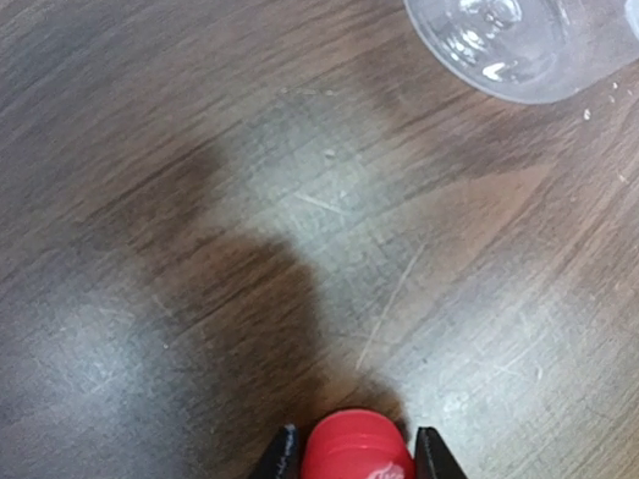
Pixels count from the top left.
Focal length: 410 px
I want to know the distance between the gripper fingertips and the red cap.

Close to 12 millimeters.

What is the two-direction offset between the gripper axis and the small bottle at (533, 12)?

59 millimeters to the right and 106 millimeters up should do it.

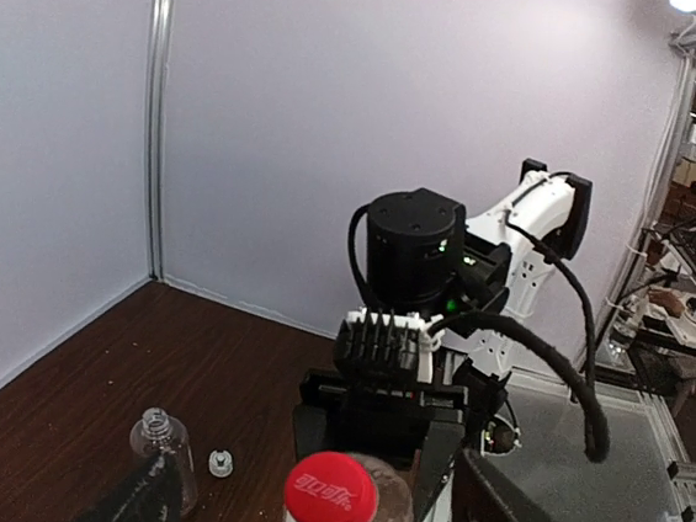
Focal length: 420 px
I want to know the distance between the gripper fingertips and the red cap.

Close to 35 millimeters.

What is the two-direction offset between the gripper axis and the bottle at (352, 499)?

12 millimeters to the right and 31 millimeters down should do it.

